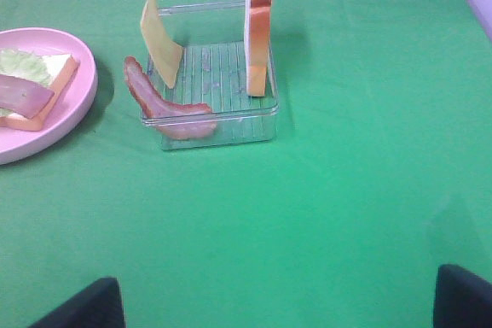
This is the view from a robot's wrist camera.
Question: to point at the bread slice at (256, 33) how must the gripper move in left right and up down
A) left by 0.8 centimeters, down by 6.5 centimeters B) left by 0.8 centimeters, up by 6.5 centimeters
Answer: B

Question: Fingertips: closer than 80 centimeters to the bacon strip at (155, 107)?
A) No B) Yes
Answer: B

Question: Depth reading at the bread slice at (256, 33)?
A) 87.5 centimeters B) 41.8 centimeters
Answer: B

